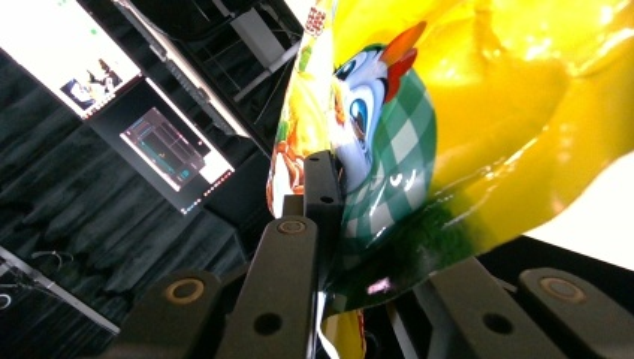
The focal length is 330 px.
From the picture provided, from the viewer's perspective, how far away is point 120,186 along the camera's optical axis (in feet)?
6.310

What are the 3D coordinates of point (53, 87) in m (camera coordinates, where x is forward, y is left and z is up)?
(1.436, 1.177, 0.411)

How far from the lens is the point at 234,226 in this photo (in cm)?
190.8

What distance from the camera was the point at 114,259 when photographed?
1970 mm

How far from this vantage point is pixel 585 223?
36.7 cm

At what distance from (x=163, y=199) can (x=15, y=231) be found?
0.771 metres

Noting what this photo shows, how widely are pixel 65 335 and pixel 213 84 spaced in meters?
1.868

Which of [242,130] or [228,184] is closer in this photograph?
[242,130]

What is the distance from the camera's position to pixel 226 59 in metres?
1.950

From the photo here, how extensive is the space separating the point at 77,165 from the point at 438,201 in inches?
88.97

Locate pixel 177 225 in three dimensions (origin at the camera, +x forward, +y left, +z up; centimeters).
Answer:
(205.9, 88.8, -28.9)

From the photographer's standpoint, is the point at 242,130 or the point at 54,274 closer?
the point at 242,130

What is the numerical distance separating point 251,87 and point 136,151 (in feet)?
2.162

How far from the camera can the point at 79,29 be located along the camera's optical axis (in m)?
1.428

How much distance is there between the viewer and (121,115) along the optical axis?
1.544 metres

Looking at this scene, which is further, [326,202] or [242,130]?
[242,130]

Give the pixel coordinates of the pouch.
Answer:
(462, 112)

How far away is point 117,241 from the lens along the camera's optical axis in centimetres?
196.2
